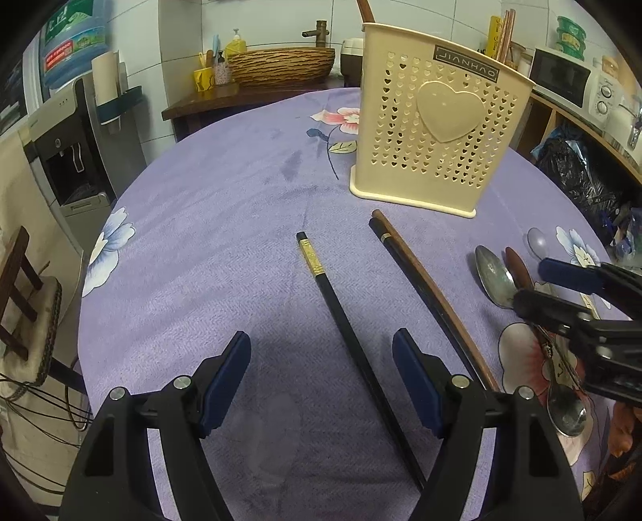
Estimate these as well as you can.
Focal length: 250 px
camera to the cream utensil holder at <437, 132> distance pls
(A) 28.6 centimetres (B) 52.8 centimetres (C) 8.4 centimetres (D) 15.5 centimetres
(D) 15.5 centimetres
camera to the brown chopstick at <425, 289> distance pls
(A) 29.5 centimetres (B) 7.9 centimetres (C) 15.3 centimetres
(C) 15.3 centimetres
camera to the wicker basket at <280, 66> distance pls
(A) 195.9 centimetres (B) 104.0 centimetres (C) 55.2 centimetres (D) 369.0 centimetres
(C) 55.2 centimetres
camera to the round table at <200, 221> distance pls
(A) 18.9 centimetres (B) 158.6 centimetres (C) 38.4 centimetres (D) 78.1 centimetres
(A) 18.9 centimetres
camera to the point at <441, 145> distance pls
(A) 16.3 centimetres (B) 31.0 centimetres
(A) 16.3 centimetres
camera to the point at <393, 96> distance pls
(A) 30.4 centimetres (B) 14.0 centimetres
(B) 14.0 centimetres
